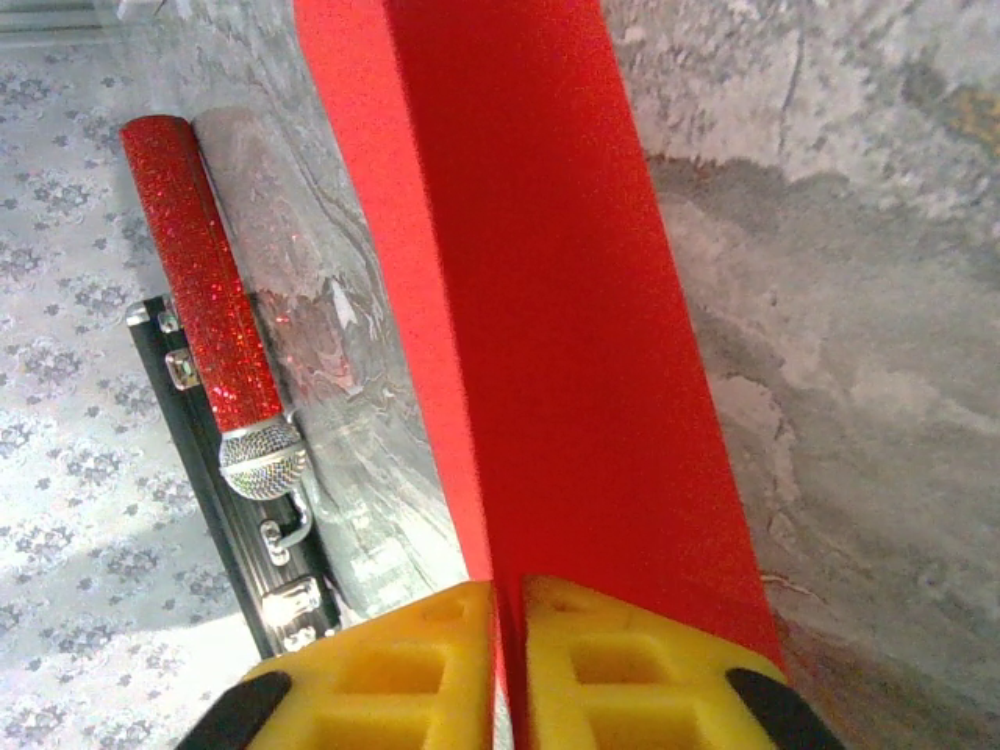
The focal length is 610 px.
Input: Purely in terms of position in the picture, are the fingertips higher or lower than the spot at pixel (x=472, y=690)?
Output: Higher.
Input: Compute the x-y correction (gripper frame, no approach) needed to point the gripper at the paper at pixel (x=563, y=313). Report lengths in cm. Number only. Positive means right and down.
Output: 0.8, -4.2
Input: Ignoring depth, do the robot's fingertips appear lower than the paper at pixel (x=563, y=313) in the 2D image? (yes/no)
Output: Yes.
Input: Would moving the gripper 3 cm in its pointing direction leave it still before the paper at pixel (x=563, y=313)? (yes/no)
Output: No.
